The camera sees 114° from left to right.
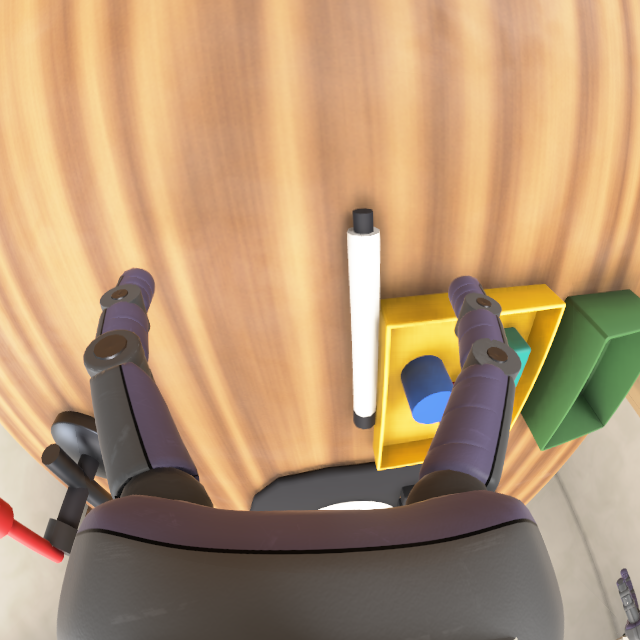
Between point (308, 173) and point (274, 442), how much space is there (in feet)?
0.697

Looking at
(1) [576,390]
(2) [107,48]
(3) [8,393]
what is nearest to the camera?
(2) [107,48]

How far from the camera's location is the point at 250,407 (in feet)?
0.757

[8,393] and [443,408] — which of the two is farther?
[8,393]

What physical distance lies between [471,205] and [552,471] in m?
0.481

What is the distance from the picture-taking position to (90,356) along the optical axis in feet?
0.249

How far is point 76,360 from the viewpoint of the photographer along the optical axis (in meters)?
0.198

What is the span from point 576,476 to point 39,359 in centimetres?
324.5

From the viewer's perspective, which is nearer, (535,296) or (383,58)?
(383,58)

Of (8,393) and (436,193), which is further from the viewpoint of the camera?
(8,393)

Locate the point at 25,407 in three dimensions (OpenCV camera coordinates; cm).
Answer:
(-31.6, 9.4, 23.5)

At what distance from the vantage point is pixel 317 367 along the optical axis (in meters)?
0.210

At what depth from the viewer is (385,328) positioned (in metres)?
0.164

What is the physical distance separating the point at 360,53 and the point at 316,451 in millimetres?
286

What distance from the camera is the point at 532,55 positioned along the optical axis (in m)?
0.099

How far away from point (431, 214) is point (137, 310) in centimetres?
14.2

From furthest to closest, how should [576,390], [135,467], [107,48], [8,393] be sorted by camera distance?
1. [8,393]
2. [576,390]
3. [107,48]
4. [135,467]

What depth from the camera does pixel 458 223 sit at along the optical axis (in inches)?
6.14

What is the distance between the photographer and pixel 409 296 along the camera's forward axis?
18.0 centimetres

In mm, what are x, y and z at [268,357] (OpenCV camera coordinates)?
(-33, 24, 203)

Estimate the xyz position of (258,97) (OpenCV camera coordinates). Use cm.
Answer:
(-2.7, -9.8, 11.7)

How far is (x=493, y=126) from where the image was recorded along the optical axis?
12.5 cm

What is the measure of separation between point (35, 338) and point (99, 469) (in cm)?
16.0
